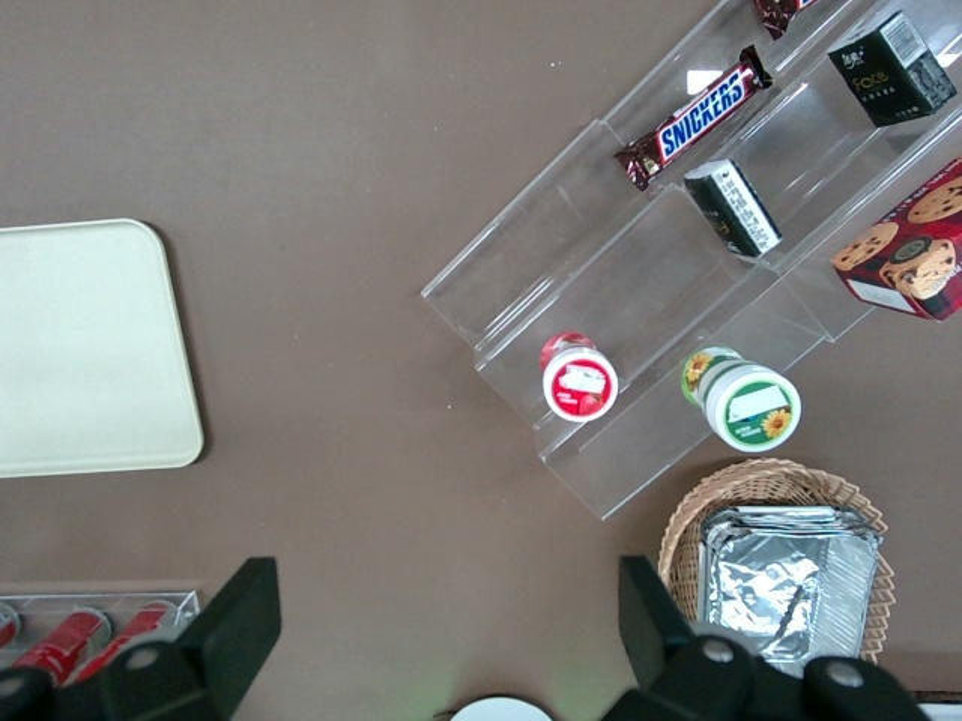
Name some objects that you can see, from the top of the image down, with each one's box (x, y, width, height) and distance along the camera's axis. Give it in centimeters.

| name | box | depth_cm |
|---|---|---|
| clear acrylic display rack | [422, 0, 540, 518] | 56.9 |
| clear plastic bin | [422, 0, 451, 345] | 55.3 |
| chocolate candy bar | [615, 47, 156, 142] | 48.0 |
| black small box | [684, 159, 98, 98] | 41.8 |
| clear plastic bin | [540, 278, 285, 240] | 54.7 |
| white round object | [543, 347, 75, 75] | 38.6 |
| white round object | [703, 364, 98, 88] | 35.6 |
| wicker basket | [658, 460, 236, 202] | 60.2 |

